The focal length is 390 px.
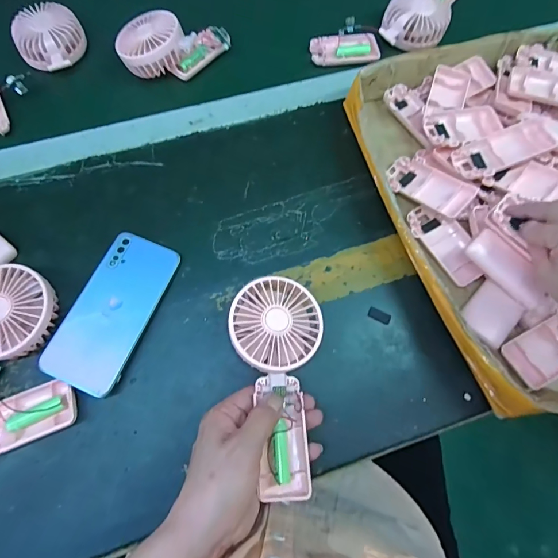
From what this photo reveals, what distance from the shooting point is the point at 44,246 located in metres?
0.41

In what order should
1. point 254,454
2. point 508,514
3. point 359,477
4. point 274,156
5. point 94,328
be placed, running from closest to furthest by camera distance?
point 254,454
point 94,328
point 274,156
point 359,477
point 508,514

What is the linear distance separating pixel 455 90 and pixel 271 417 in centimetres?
43.6

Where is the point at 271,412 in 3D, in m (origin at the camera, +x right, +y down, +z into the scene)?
(-0.009, 0.109, 0.346)

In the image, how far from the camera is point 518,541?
41.76 inches

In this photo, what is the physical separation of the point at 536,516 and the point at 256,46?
1.27 m

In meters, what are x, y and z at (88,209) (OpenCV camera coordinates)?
(-0.222, -0.081, 0.426)

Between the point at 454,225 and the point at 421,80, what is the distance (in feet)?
0.66

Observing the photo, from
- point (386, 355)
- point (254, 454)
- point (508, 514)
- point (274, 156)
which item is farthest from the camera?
point (508, 514)

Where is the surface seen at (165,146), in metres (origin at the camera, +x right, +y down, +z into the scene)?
(-0.142, -0.166, 0.458)

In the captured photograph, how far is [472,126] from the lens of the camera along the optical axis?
46.9 cm

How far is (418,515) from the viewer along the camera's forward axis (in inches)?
20.38

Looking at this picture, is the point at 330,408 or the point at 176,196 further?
the point at 176,196

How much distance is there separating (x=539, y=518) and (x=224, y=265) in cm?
109.1

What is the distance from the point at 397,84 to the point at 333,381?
1.205 ft

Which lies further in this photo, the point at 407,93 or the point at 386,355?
the point at 407,93

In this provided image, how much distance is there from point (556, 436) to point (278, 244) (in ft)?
3.35

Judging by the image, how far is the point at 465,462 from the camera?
1041mm

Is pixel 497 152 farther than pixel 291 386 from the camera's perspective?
Yes

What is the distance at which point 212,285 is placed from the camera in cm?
42.6

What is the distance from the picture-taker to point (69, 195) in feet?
1.41

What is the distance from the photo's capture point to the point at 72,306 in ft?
1.27

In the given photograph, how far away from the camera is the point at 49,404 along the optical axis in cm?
36.6
